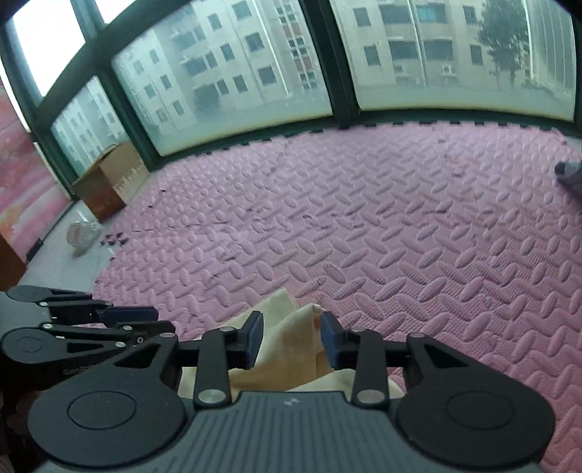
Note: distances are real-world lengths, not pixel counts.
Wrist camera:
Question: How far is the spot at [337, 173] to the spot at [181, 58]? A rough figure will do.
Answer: 20 inches

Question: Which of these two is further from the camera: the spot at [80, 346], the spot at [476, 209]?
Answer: The spot at [476, 209]

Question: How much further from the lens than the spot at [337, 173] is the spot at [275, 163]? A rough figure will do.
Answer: 3 inches

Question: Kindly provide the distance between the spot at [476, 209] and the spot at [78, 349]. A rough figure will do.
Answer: 15 inches

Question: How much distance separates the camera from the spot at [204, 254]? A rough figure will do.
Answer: 14 inches

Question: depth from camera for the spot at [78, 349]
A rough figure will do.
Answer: 5 inches

